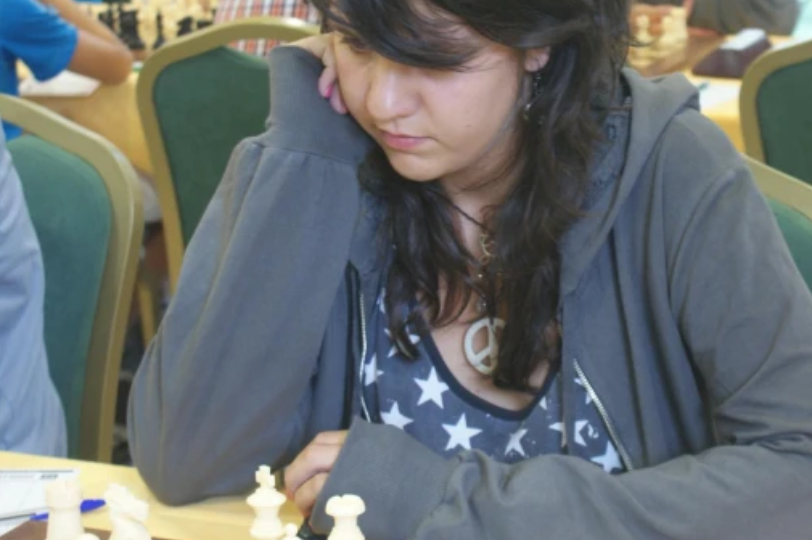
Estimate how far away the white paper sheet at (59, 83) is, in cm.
343.4
